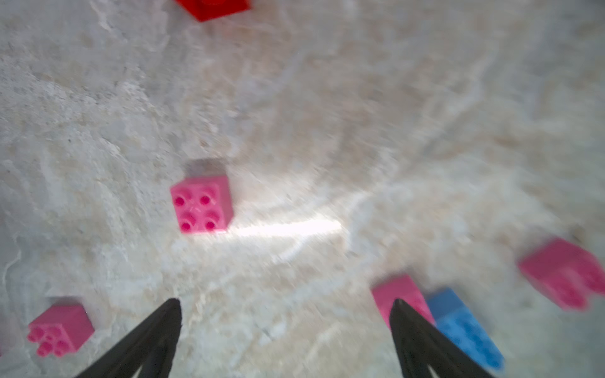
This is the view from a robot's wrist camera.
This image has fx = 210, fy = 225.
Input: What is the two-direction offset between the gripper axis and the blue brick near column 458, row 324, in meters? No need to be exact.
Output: right by 0.12 meters, down by 0.06 meters
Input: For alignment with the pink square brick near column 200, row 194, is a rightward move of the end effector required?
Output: no
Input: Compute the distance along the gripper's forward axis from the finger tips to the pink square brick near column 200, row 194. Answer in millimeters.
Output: 49 millimeters
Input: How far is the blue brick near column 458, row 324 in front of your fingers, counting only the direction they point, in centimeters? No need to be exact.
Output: 3 centimeters
